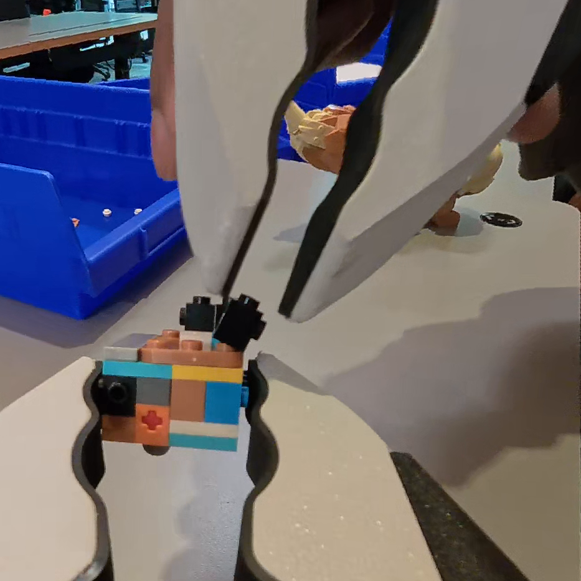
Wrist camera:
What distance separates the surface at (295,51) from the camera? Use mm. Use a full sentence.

The z-distance from the camera to the surface at (295,51) is 101 mm.

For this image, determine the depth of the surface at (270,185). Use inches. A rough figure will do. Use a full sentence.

Along the camera's viewing axis, the surface at (270,185) is 4 in out.

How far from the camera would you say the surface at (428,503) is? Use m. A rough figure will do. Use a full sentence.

The distance from the camera to the surface at (428,503) is 0.08 m.

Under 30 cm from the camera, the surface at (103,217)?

no

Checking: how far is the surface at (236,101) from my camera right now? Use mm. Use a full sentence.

In camera coordinates, the surface at (236,101) has a depth of 99 mm.

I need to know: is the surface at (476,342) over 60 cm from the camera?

no

